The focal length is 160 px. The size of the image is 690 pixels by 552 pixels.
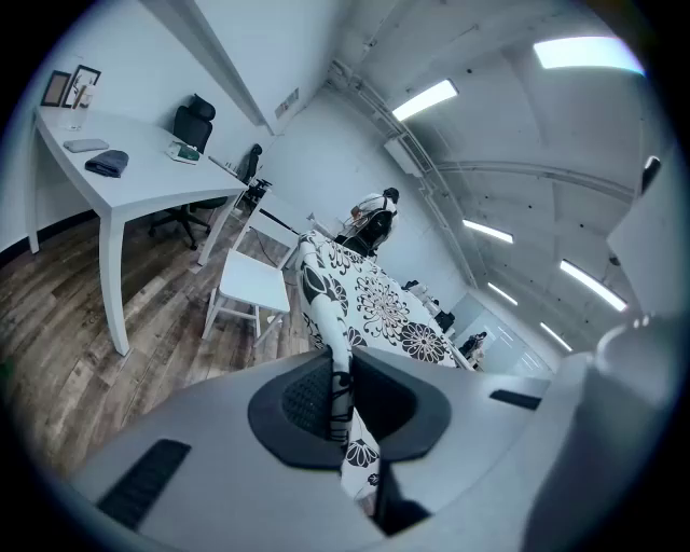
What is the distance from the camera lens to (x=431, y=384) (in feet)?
0.195

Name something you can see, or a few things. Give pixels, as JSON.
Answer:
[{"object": "cushion", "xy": [371, 302]}, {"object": "chair", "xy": [249, 284]}]

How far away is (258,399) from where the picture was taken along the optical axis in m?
0.051

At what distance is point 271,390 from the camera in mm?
57

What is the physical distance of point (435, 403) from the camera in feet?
0.157
